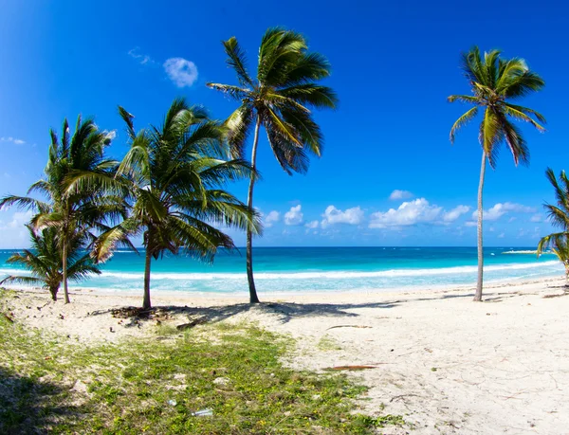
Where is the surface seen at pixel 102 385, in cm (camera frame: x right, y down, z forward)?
(-223, 206, 432)

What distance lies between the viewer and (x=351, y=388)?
4.41 meters

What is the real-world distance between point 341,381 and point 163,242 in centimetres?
583

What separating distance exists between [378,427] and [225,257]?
62.4 meters

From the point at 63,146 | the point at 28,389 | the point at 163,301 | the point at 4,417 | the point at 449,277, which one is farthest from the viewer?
the point at 449,277

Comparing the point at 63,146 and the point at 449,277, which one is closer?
the point at 63,146

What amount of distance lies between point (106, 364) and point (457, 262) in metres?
58.8

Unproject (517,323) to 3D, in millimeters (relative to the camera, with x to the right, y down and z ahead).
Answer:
(5460, 2491, 8258)

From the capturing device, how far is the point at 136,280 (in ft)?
95.3

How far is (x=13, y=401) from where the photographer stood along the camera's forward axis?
3.67 meters

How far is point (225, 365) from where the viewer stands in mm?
5289

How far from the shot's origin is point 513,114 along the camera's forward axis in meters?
12.0

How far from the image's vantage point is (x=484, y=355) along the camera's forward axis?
19.0 ft

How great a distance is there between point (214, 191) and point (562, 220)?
583 inches

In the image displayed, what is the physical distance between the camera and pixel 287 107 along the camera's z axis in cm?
1214

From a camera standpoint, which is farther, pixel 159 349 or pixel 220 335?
pixel 220 335

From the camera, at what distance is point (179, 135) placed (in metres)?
9.19

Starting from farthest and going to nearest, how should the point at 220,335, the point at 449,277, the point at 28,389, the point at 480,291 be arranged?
the point at 449,277 → the point at 480,291 → the point at 220,335 → the point at 28,389

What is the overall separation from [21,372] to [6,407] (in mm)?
1007

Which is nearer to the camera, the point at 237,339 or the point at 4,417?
the point at 4,417

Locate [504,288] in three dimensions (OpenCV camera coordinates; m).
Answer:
(11.90, 3.84, 19.00)

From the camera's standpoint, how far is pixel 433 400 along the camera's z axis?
4066 mm

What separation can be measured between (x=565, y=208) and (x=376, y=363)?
14410 millimetres
